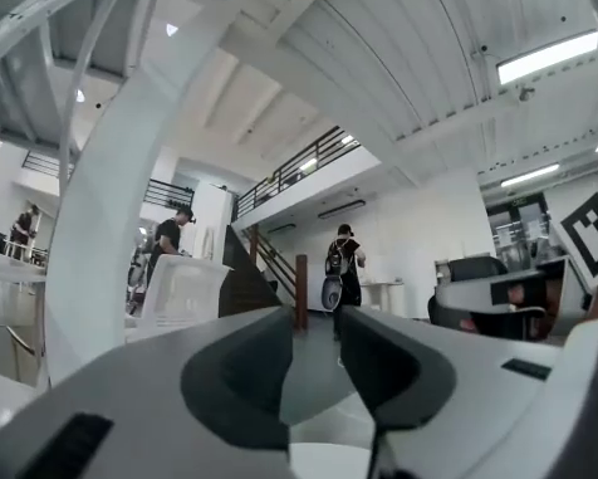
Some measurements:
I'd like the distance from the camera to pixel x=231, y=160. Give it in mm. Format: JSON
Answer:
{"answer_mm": 6372}
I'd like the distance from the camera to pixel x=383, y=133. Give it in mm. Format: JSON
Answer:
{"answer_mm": 2030}
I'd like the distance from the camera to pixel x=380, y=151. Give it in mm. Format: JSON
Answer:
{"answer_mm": 2145}
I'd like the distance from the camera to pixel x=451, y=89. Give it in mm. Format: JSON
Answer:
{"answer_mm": 1308}
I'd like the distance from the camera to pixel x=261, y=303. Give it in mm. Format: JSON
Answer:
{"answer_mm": 3373}
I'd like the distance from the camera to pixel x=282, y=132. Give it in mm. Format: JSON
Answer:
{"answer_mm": 6002}
